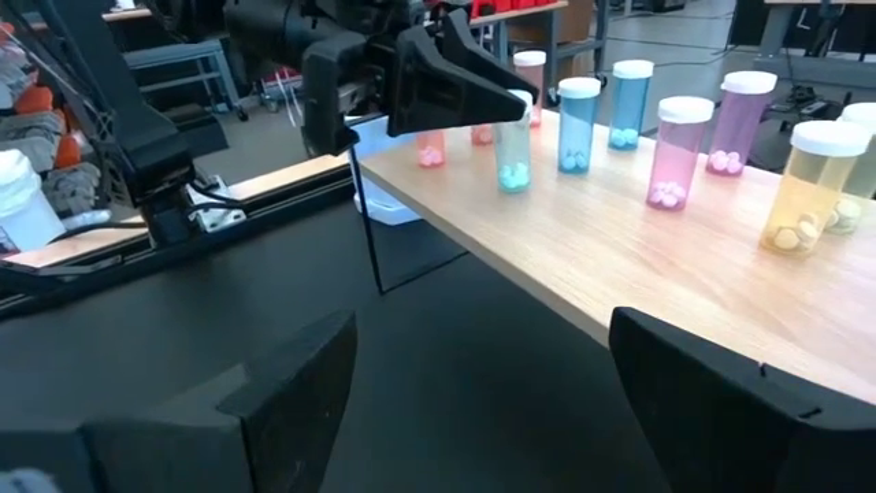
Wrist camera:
The pale blue bottle at <579, 88>: left or right of the hand? Right.
As the gripper's camera sees it, which way, up or down, to aim at the pale blue bottle at <579, 88>? Up.
sideways offset the pink bottle at <686, 111> vs gripper 122 millimeters to the right.
How far must I push the gripper forward so the fingertips line up with the pink bottle at <686, 111>? About 151 millimeters.
